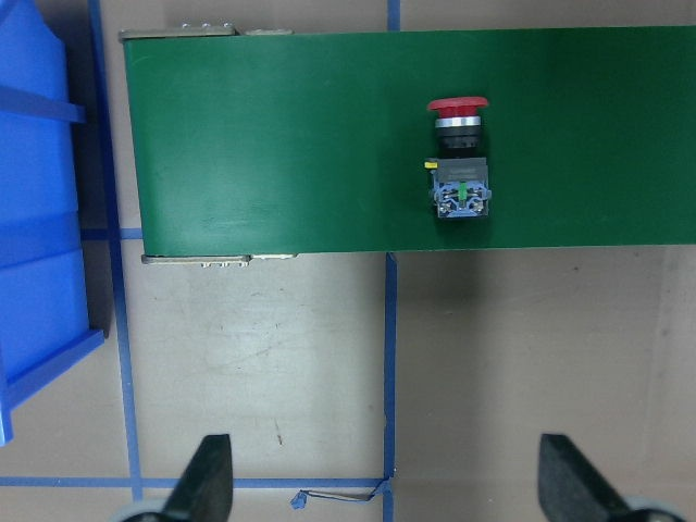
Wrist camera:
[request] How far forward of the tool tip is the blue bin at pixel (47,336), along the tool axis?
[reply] 0.219 metres
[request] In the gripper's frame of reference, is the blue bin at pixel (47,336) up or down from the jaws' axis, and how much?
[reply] 0.023 metres down
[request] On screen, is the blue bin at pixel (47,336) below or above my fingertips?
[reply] above
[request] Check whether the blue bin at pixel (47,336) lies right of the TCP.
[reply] nope
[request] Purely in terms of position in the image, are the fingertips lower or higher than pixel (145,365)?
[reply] lower
